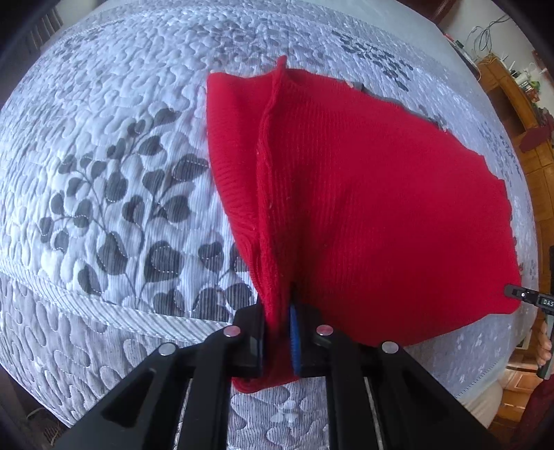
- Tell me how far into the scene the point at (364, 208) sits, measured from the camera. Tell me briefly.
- About 14.1 centimetres from the camera.
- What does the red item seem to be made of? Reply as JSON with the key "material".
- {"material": "fabric"}
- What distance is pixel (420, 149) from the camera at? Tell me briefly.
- Estimated at 17.6 centimetres.
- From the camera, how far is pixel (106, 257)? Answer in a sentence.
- The camera is 11.0 centimetres from pixel (106, 257).
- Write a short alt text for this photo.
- A red piece of clothing or cloth lies partly folded on a grey patterned quilted cover, with dark gripper jaws in view.
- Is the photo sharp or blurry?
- Fairly sharp
